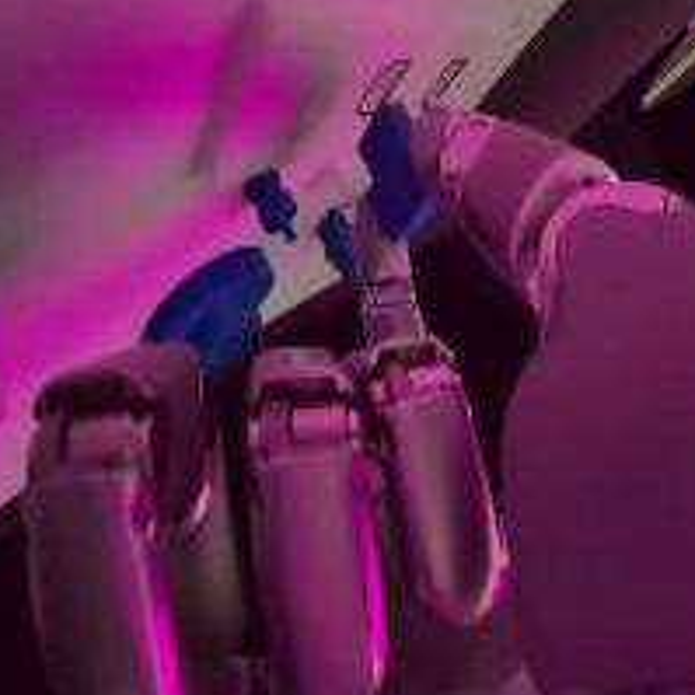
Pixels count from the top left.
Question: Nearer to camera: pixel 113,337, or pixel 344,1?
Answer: Pixel 344,1 is nearer.

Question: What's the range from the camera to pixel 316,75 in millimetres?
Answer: Its depth is about 125 millimeters.

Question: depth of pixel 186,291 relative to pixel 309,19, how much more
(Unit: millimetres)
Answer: Looks like 79 millimeters.

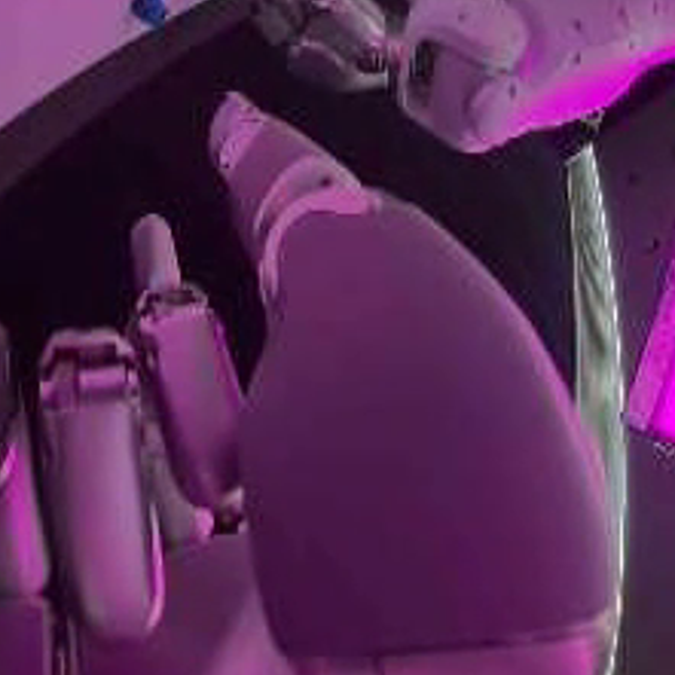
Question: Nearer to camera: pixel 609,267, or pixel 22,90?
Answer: Pixel 22,90 is nearer.

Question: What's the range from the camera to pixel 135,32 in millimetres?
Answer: Its depth is about 258 millimeters.

